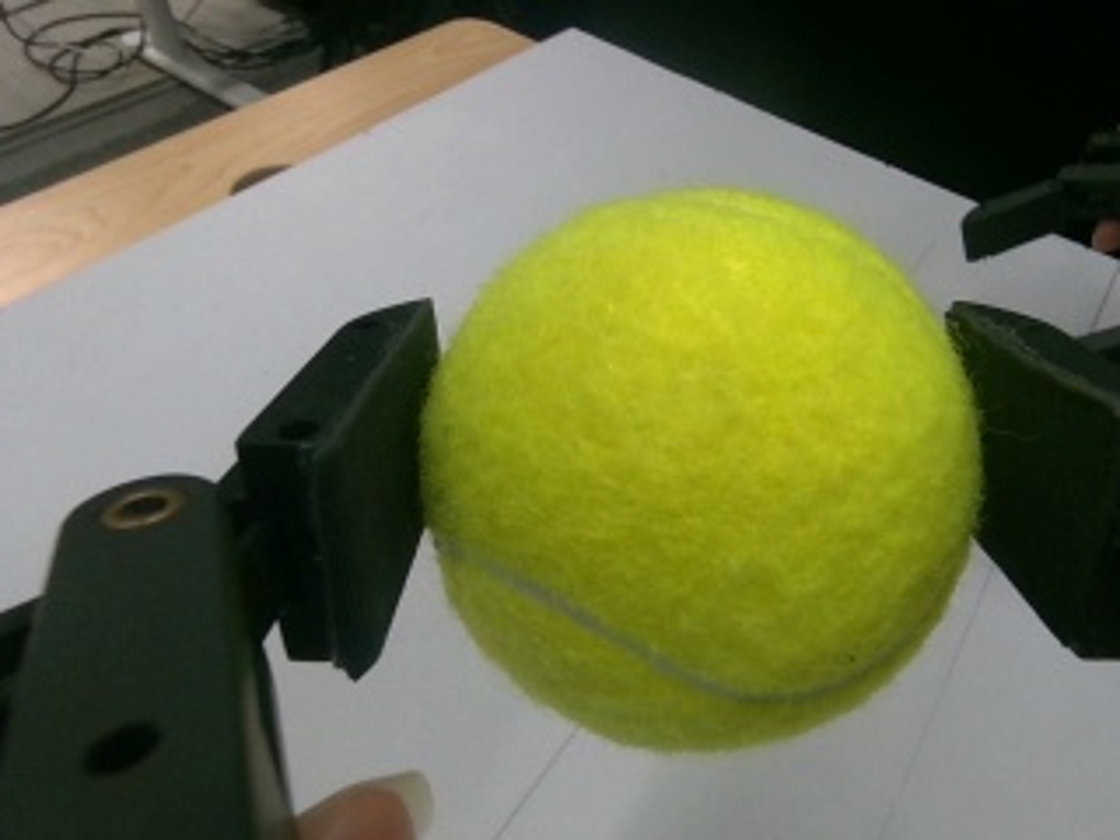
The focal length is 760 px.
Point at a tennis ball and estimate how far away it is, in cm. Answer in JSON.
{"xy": [698, 449], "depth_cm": 5.9}
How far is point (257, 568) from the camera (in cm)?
7.3
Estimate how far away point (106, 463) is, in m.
0.274
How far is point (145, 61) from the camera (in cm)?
172.8
